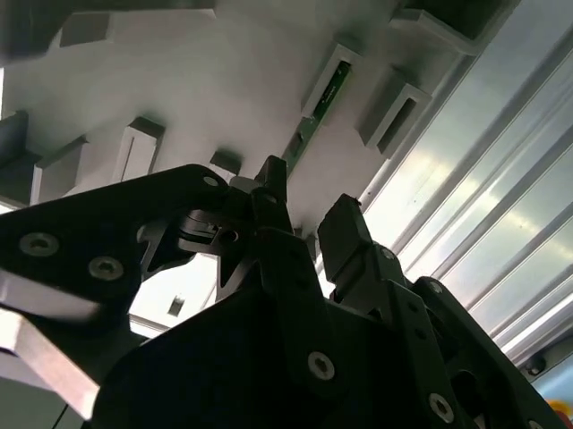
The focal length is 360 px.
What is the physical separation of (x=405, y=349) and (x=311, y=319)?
23 mm

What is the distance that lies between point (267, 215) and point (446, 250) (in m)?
0.178

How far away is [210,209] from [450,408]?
81 millimetres

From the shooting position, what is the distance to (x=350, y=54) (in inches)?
6.07

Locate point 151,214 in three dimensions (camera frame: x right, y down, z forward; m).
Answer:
(-0.034, 0.001, 0.089)

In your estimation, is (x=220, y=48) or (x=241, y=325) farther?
(x=220, y=48)

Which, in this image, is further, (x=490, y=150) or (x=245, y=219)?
(x=490, y=150)

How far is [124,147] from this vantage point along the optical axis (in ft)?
0.635

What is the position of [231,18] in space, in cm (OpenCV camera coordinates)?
(-2.6, -9.3, 16.8)

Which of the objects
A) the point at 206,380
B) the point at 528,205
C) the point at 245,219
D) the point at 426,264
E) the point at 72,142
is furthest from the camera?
the point at 426,264

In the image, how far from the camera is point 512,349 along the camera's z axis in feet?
0.961

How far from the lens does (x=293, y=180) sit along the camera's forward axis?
212 millimetres

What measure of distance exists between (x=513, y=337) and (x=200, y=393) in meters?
0.311

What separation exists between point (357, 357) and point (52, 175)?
0.180 metres

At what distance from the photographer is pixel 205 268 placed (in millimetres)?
262

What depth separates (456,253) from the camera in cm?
24.4

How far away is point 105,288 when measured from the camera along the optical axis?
6.6cm

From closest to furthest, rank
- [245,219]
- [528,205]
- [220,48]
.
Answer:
[245,219]
[220,48]
[528,205]

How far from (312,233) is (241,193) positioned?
0.117 meters

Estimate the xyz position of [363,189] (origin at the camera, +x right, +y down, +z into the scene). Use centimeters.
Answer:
(4.7, -1.4, 21.4)

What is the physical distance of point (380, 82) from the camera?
7.14 inches

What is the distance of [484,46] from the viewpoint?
5.40 inches
